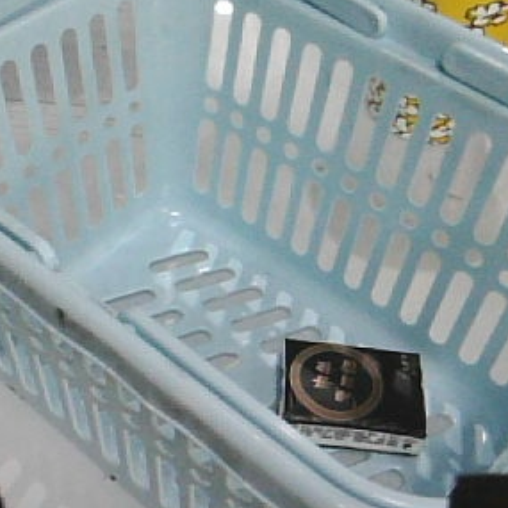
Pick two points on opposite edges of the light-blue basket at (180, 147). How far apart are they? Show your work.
True span ≈ 25.7 cm
Edge pixels: (97, 461), (400, 1)
Span in the image = √((400 − 97)² + (461 − 1)²) = 551 px
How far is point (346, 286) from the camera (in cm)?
50.1
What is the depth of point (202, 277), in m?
0.526
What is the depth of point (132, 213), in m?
0.536
